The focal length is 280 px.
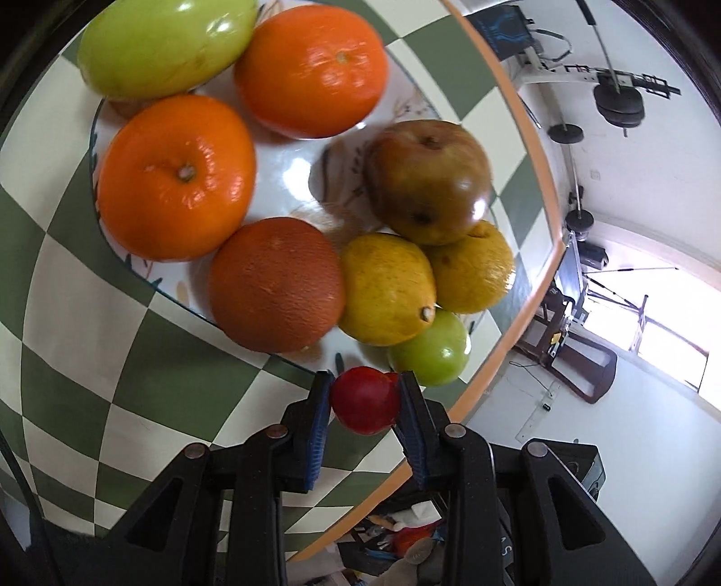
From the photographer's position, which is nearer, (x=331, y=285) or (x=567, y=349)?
(x=331, y=285)

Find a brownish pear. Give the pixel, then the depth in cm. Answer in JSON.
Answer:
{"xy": [428, 180], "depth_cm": 9.7}

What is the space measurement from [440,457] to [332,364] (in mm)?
117

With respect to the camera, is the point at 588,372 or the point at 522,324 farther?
the point at 588,372

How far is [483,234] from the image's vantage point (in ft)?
0.448

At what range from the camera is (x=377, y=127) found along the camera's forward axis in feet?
0.417

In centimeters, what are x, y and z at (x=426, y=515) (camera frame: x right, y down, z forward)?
(33.4, 109.3, 110.7)

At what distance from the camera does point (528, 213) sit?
9.55 inches

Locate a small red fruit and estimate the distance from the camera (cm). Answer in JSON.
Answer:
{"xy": [367, 401], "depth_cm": 10.9}

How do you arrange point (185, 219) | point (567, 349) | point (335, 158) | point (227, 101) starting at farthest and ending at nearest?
point (567, 349) → point (335, 158) → point (227, 101) → point (185, 219)

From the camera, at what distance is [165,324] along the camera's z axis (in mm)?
116

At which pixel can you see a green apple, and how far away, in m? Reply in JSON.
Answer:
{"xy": [432, 351], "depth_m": 0.155}

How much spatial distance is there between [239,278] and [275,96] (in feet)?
0.210

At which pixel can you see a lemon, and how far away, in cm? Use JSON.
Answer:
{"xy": [388, 288], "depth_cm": 11.4}

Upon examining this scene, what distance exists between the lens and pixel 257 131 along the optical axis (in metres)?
0.099

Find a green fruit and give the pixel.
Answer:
(167,45)

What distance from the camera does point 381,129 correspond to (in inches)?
5.06

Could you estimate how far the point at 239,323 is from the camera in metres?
0.089

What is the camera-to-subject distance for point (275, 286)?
8.3cm

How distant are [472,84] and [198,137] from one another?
20.4 cm

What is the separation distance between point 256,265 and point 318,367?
0.347 ft

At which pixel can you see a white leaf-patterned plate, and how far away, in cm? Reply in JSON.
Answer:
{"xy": [288, 166], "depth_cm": 11.4}

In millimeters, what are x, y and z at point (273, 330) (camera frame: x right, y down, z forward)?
(-30, 8, 90)
